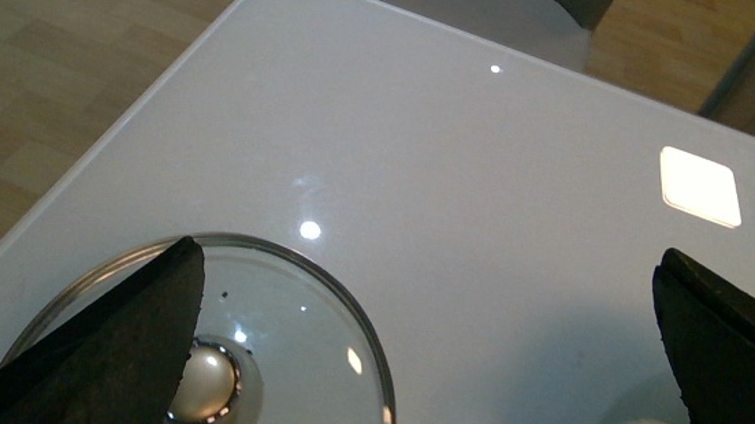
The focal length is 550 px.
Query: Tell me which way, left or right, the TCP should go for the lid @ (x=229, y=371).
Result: Left
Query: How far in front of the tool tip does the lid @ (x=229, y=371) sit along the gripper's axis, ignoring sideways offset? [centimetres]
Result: 11.2 cm
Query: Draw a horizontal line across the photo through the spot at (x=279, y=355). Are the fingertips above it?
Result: Yes
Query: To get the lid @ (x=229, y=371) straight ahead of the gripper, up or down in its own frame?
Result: Down
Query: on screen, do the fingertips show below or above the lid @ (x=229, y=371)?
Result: Above
